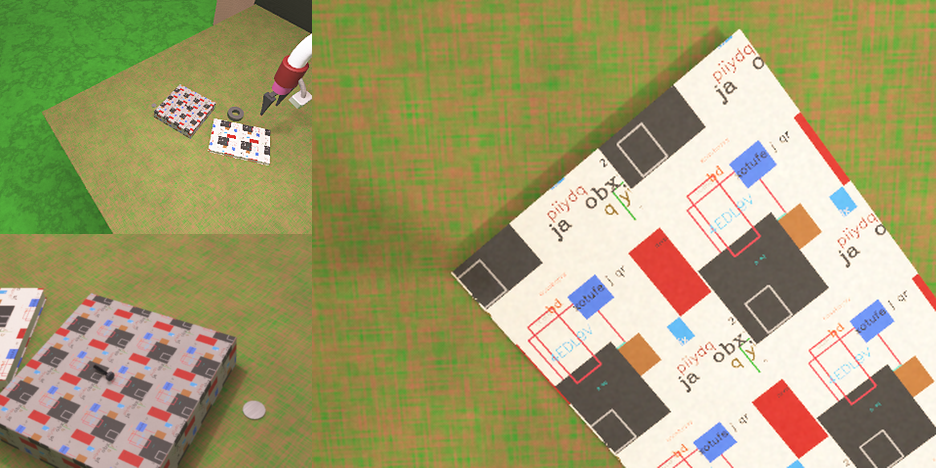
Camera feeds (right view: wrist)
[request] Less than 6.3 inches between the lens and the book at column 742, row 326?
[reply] nope
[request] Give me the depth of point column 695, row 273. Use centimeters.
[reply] about 26.4 centimeters
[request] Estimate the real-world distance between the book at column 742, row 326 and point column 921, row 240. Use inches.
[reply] about 3.7 inches
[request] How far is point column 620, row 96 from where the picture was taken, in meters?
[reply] about 0.269 meters
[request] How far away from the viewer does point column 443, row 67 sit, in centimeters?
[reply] about 26.3 centimeters
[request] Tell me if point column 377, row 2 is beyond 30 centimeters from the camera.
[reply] nope
